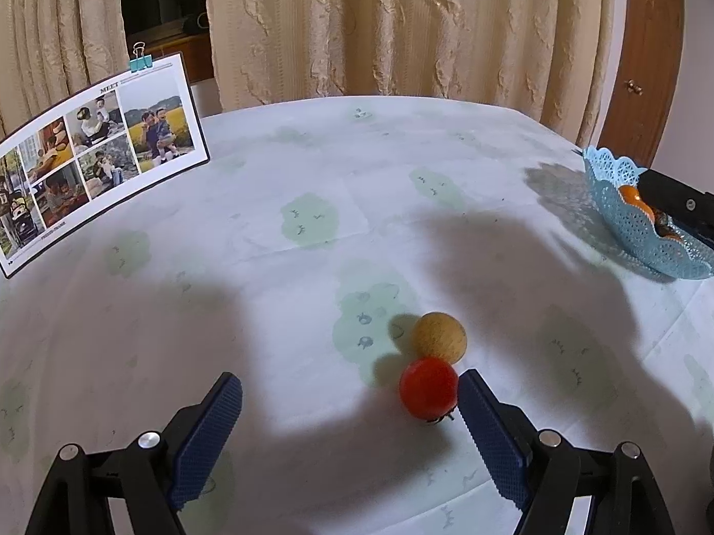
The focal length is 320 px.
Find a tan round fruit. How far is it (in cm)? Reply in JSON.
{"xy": [439, 337], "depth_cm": 14.0}
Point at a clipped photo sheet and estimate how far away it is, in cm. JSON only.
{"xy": [91, 167], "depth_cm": 23.2}
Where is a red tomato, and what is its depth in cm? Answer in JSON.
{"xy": [428, 388], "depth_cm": 12.2}
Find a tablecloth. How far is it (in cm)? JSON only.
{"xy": [454, 167], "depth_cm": 30.1}
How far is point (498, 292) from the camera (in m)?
0.18
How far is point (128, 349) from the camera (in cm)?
15.2
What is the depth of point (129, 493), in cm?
4.6
